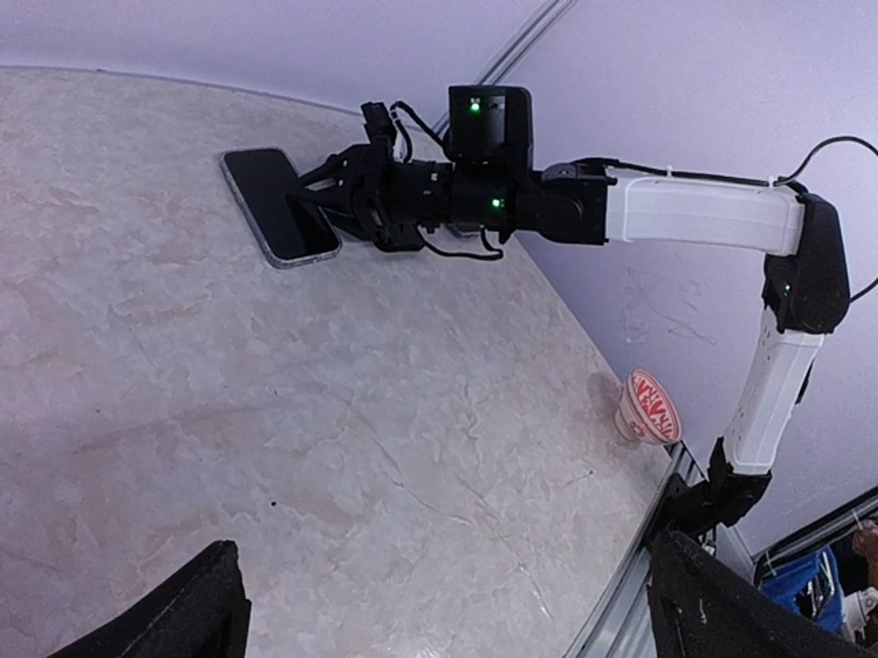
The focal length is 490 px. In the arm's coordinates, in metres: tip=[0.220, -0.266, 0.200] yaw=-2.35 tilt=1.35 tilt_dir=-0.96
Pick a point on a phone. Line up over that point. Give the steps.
Phone: pixel (294, 232)
Going straight down, the gripper lands at: (218, 646)
Gap right in the image ≈ -0.033 m, ignoring height (the point only appears right of the landing spot because of the viewpoint)
Gap up in the image ≈ 0.340 m
Image right, in the arm's axes = (cos(yaw), sin(yaw)) = (cos(-2.35), sin(-2.35)) = (-0.703, -0.711)
Image up, in the arm's axes = (-sin(yaw), cos(yaw)) = (0.711, -0.703)
Move = gap right × image right + gap up × image up = -0.033 × (-0.703, -0.711) + 0.340 × (0.711, -0.703) = (0.265, -0.216) m
Target = tip + move = (0.220, -0.266) + (0.265, -0.216) = (0.485, -0.482) m
Distance to move = √(0.265² + (-0.216)²) = 0.342 m
Lined up before moving (within 0.02 m)? 0.342 ≥ 0.02, so no
